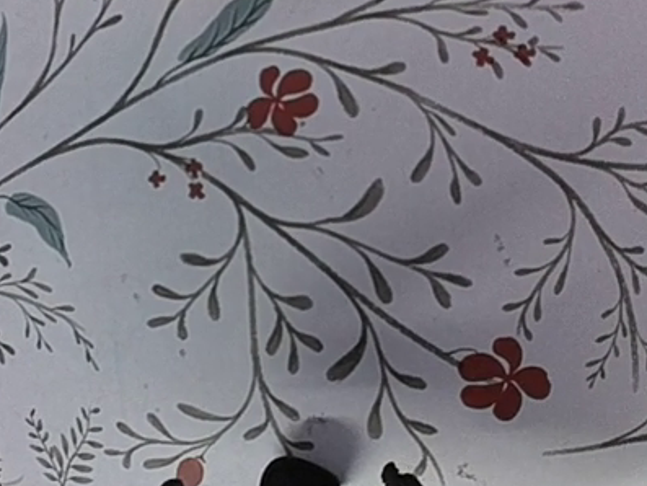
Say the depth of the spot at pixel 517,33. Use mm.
That's 103 mm.

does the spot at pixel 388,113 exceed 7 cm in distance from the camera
yes

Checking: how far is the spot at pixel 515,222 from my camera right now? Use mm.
Looks like 107 mm.

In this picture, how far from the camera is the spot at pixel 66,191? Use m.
0.131 m.

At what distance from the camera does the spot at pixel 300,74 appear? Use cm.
The depth is 11.4 cm.

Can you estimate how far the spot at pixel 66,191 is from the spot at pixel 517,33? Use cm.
My estimate is 11.3 cm.

